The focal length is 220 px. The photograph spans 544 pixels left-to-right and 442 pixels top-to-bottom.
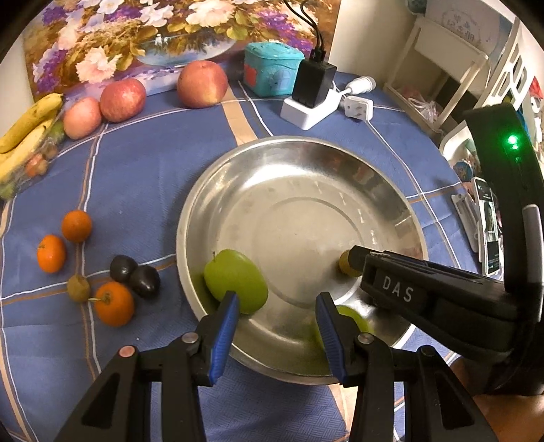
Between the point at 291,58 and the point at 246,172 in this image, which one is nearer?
the point at 246,172

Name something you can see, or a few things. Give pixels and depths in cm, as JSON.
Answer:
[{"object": "blue tablecloth", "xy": [147, 174], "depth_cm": 21.2}, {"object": "steel bowl", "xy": [235, 174], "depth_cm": 20.7}, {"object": "green fruit", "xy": [235, 280], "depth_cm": 14.5}]

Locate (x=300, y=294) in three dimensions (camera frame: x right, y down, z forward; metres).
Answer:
(0.025, 0.063, 0.178)

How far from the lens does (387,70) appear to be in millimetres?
460

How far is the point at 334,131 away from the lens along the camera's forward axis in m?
0.302

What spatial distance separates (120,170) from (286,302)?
0.236 meters

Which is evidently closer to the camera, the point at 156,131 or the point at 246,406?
the point at 246,406

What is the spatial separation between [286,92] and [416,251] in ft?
1.034

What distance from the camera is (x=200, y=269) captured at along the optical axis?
0.509 feet

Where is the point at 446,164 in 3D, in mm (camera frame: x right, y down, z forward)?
(372, -132, 346)

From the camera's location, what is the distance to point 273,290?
0.176m

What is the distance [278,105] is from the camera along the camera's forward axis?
0.313 m

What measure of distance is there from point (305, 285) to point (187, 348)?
5.24 inches

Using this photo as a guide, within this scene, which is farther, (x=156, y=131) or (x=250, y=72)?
(x=250, y=72)

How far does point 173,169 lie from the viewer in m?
0.218

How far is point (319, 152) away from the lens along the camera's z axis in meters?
0.234

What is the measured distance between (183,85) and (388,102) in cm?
45.4

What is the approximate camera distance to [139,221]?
18.6cm
